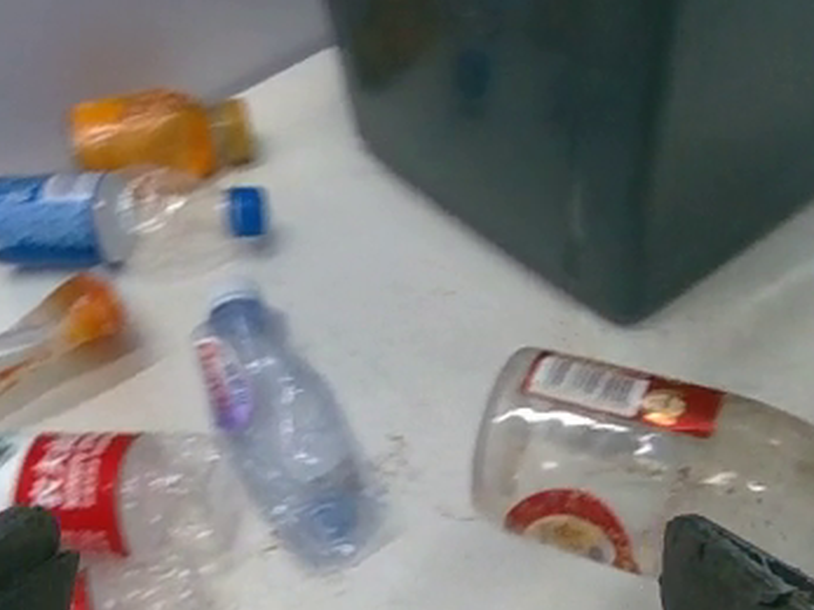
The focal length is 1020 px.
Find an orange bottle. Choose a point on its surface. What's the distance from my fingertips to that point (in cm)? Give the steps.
Where the fingertips would meet: at (358, 531), depth ≈ 14.9 cm
Orange bottle: at (153, 127), depth ≈ 64.6 cm
Ahead = object depth - fingertip depth = 64.6 - 14.9 = 49.7 cm
Right of the fingertips ≈ -14.7 cm
Down from the fingertips ≈ -20.0 cm
Total distance = √(ahead² + right² + down²) = √(49.7² + (-14.7)² + (-20.0)²) = 55.6 cm
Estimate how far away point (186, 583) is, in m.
0.456
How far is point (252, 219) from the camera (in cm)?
61.2
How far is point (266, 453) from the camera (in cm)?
51.2
